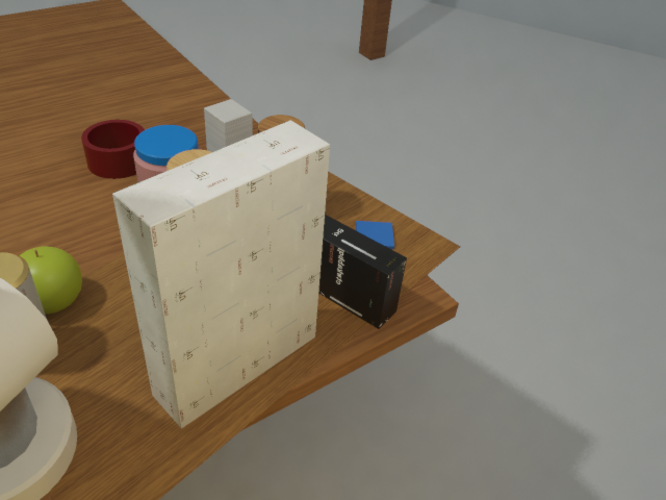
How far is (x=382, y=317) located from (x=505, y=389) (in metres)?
0.86

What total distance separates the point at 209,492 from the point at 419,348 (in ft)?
2.00

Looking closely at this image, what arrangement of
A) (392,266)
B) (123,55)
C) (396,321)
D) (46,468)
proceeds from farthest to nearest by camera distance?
(123,55) > (396,321) > (392,266) > (46,468)

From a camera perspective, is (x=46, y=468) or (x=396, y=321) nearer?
(x=46, y=468)

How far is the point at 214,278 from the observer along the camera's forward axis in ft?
1.82

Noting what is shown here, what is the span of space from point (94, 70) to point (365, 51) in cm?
178.7

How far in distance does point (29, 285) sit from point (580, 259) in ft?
5.32

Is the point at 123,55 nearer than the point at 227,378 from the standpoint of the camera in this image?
No

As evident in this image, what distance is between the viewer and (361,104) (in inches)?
98.34

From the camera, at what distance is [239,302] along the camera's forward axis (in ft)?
1.98

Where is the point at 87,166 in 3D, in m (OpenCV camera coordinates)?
(-0.375, -0.128, 0.967)

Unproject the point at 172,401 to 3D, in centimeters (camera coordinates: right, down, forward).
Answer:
(-15.9, 15.0, 62.7)

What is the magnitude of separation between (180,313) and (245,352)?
0.13 meters

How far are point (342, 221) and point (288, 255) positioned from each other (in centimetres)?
30.7

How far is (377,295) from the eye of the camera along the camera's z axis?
73.4cm

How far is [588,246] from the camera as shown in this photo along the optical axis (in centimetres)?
192.9

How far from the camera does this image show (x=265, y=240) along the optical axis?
58.0cm

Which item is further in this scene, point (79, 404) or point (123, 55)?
point (123, 55)

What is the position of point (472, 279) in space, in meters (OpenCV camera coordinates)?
(0.394, 0.083, 1.781)

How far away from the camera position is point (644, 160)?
2.33m

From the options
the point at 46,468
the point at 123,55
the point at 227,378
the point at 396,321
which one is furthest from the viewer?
the point at 123,55

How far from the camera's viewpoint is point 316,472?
130.9cm

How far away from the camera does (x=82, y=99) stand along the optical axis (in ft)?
3.70
